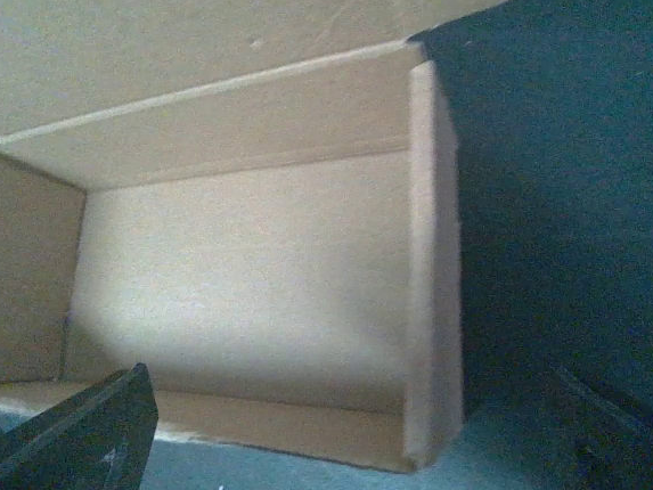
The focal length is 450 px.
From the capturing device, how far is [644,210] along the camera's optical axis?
121mm

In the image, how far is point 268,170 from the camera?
180 mm

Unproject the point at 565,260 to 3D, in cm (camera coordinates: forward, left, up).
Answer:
(12.8, -7.0, -0.5)

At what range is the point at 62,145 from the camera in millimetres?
172

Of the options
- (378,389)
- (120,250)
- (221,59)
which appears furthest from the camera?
(120,250)

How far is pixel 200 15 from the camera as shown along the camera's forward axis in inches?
4.10

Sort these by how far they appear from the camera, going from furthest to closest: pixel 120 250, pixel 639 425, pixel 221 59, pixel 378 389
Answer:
pixel 120 250, pixel 378 389, pixel 221 59, pixel 639 425

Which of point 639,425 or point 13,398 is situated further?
point 13,398

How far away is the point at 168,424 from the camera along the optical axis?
13.0 cm

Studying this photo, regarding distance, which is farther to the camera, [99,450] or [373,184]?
[373,184]

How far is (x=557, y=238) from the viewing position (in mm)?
130

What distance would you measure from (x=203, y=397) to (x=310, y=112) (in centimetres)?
11.2

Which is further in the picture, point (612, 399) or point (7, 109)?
point (7, 109)

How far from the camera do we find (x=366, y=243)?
0.15 m

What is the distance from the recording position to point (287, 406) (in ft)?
0.52

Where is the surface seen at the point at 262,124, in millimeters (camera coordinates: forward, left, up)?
(148, 21, 40)

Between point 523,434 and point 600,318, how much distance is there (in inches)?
1.56

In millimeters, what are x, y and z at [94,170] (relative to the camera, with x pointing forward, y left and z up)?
(196, 102, 33)

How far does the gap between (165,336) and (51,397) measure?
0.04 meters

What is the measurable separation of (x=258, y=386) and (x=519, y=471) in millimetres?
90

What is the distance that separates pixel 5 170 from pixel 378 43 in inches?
6.54

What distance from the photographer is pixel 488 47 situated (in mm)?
148

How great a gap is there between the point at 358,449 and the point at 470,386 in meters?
0.05
